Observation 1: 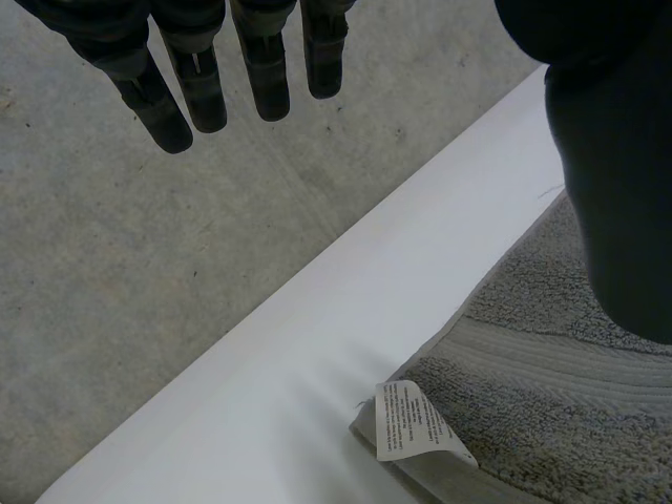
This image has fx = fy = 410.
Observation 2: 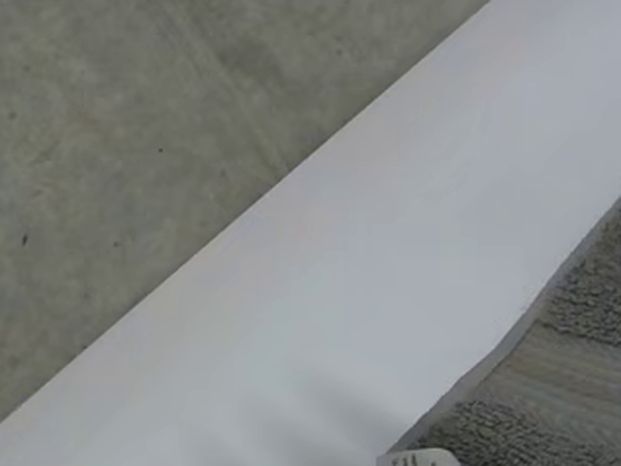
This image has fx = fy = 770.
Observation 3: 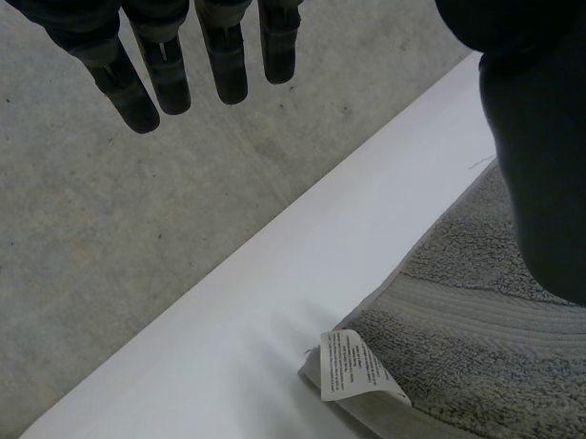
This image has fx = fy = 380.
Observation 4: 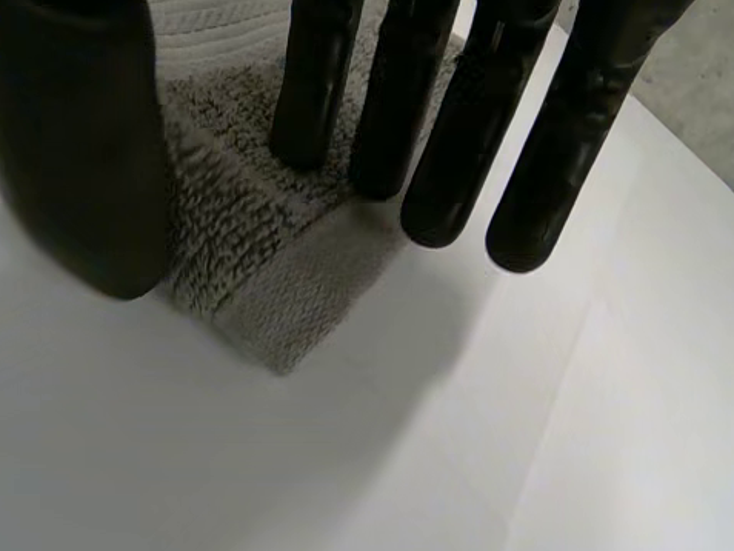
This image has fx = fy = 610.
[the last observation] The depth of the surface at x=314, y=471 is 5 inches.
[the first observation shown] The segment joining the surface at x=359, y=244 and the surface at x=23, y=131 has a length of 18 inches.
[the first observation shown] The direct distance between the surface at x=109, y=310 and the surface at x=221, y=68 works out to 15 inches.
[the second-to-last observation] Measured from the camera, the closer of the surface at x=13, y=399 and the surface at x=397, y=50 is the surface at x=13, y=399.
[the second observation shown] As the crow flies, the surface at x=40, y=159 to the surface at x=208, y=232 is 6 inches.
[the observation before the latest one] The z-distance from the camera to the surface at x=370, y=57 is 30 inches.
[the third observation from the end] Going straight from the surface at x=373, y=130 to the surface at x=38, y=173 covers 11 inches.
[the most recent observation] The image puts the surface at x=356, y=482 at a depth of 5 inches.
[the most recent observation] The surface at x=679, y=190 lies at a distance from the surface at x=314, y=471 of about 16 inches.
